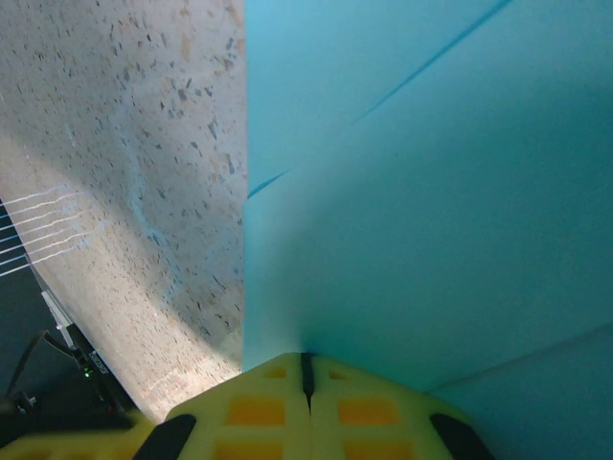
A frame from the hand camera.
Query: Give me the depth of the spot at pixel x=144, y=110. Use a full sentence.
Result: The distance from the camera to the spot at pixel x=144, y=110 is 10.4 cm.
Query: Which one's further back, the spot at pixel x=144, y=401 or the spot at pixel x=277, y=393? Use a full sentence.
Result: From the camera's viewpoint, the farther of the spot at pixel x=144, y=401 and the spot at pixel x=277, y=393 is the spot at pixel x=144, y=401.
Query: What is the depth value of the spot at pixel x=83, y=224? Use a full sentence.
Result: The spot at pixel x=83, y=224 is at a depth of 21.7 cm.
